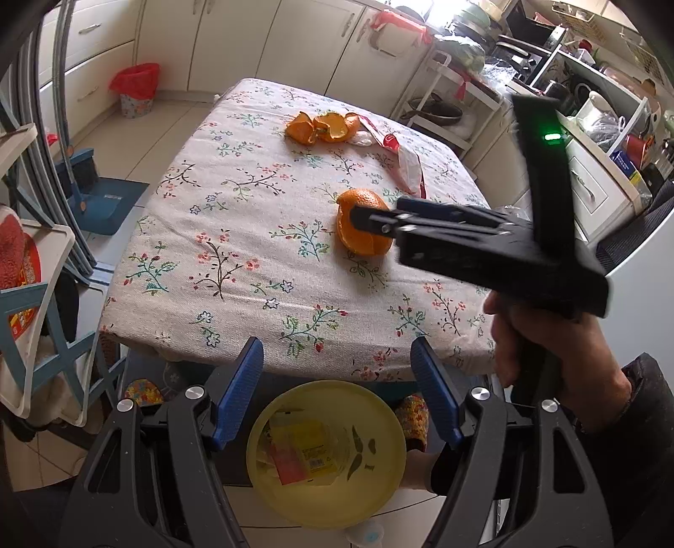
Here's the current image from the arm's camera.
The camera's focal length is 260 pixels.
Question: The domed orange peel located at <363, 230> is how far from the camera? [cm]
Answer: Roughly 17.9 centimetres.

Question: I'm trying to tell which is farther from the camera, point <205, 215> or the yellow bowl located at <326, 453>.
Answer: The yellow bowl located at <326, 453>.

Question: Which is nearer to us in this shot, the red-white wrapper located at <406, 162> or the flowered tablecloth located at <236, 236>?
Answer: The flowered tablecloth.

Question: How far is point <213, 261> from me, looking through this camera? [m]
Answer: Roughly 0.169 metres.

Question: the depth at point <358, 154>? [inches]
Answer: Roughly 13.3 inches.

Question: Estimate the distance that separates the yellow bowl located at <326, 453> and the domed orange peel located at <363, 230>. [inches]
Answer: Roughly 15.6 inches.

